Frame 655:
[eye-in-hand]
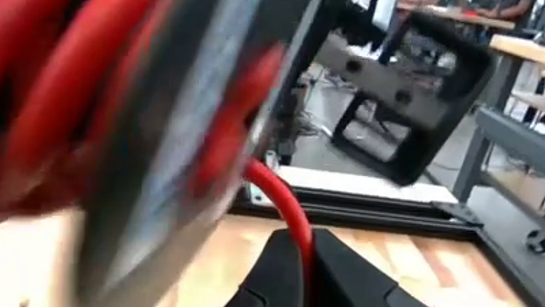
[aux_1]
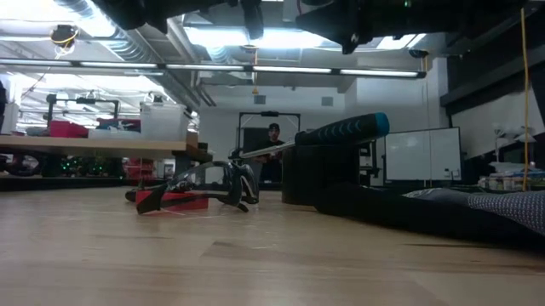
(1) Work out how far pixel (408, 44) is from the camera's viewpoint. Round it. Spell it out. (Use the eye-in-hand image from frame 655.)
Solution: Seventeen centimetres
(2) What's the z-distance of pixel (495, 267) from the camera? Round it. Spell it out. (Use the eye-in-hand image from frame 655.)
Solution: Fifty-nine centimetres
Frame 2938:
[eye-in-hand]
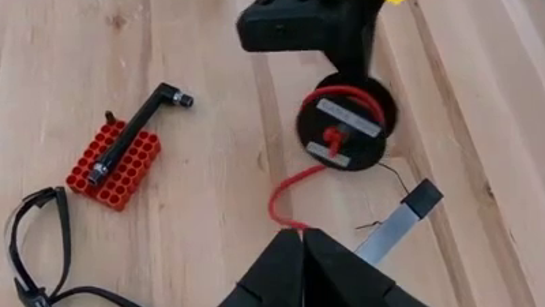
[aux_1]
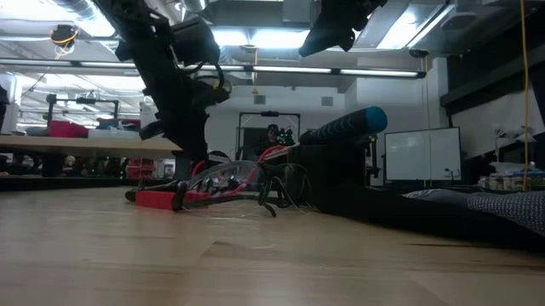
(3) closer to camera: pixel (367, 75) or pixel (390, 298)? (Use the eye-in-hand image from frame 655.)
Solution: Pixel (390, 298)
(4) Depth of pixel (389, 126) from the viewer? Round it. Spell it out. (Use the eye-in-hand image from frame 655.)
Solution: Seventeen centimetres
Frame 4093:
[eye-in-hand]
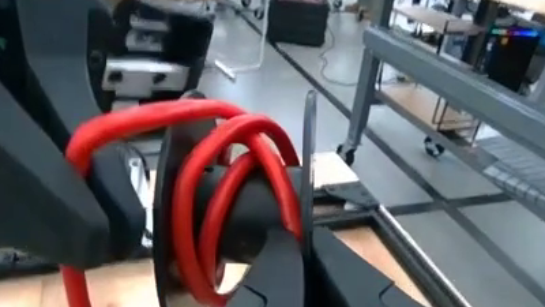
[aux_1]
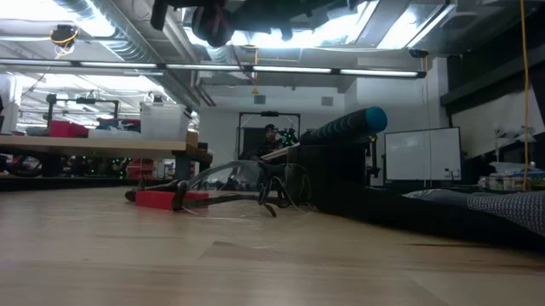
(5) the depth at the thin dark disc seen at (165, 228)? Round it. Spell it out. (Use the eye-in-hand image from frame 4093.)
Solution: Ten centimetres
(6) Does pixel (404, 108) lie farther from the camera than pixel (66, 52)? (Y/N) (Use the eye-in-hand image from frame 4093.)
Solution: Y
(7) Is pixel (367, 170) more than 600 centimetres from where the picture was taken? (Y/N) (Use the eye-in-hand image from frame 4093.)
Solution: N
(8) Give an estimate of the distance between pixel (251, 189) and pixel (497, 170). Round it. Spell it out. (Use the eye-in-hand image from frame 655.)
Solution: One hundred seventy-three centimetres
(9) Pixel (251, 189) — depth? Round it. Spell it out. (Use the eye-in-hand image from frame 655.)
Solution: Sixty-two centimetres
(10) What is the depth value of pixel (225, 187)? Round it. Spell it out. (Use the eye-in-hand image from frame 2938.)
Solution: Thirty-four centimetres
